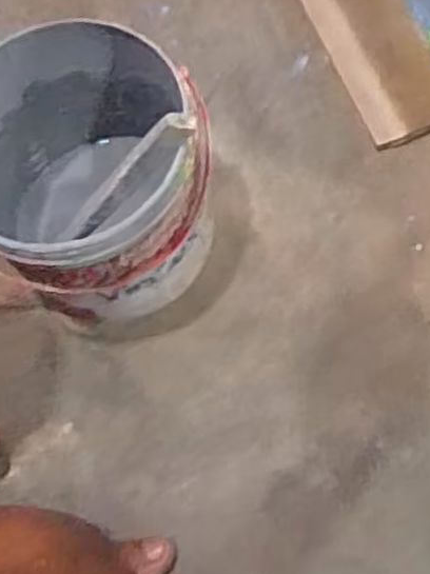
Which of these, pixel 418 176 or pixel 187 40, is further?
pixel 187 40

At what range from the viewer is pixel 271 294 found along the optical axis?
0.716 meters

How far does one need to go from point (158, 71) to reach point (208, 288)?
19.4 cm

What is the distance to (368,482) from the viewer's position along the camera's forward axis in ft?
2.186

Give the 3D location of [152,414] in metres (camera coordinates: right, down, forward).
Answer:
(-0.048, 0.100, 0.693)

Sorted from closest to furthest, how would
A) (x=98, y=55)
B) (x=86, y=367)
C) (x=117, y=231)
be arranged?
(x=117, y=231)
(x=98, y=55)
(x=86, y=367)

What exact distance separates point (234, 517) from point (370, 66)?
0.424 meters

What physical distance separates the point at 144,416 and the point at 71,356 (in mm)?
82

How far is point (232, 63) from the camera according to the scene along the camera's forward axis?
2.577ft

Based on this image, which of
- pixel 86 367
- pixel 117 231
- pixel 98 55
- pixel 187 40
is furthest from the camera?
pixel 187 40

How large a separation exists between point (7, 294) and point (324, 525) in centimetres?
32.7

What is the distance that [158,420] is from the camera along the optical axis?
2.268 feet

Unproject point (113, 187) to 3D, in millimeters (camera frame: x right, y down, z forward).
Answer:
(-72, -72, 589)

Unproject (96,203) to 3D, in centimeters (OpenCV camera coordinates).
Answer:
(-8.5, -6.2, 60.3)

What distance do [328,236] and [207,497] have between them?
23.7 centimetres

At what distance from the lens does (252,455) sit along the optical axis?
0.679 m

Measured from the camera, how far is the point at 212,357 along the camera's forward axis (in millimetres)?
705

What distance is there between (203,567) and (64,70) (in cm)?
39.6

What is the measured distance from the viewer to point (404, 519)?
65.6 cm

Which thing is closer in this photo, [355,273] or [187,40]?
[355,273]

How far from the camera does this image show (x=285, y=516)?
26.14 inches

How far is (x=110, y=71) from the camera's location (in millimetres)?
652

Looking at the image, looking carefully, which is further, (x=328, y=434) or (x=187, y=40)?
(x=187, y=40)
